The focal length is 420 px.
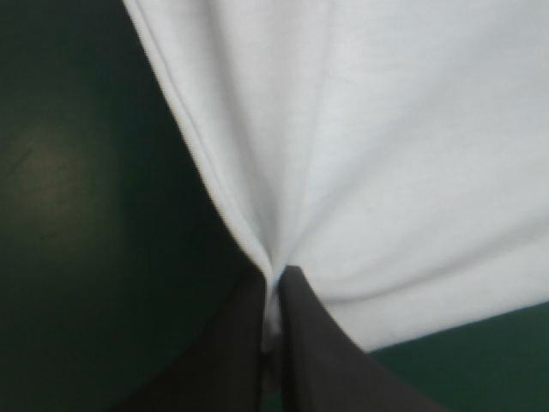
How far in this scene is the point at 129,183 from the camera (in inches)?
5.64

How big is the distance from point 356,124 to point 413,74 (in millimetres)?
29

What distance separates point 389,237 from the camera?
0.158 m

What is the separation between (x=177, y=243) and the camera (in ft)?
0.491

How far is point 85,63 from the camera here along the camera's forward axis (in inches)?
5.30

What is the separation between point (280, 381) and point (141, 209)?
7.3 centimetres

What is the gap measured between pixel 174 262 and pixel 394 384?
3.98 inches

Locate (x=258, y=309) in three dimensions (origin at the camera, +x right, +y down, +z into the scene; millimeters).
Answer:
(-3, 27, 92)

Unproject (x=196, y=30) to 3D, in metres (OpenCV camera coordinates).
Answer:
(-0.024, -0.049, 0.134)

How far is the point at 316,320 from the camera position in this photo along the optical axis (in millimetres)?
86

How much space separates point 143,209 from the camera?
0.477 feet

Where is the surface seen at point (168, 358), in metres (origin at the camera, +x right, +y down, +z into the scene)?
(-0.038, 0.064, 0.158)

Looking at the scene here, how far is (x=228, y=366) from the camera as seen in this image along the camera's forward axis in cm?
7.0

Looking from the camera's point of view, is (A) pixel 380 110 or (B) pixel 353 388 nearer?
(B) pixel 353 388

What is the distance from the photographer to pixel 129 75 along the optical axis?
136 millimetres

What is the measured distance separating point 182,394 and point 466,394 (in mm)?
159

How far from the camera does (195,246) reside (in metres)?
0.151

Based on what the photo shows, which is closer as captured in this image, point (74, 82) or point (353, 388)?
point (353, 388)

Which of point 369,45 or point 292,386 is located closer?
point 292,386

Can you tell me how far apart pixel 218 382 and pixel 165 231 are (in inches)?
3.50

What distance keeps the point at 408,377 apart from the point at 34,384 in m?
0.142
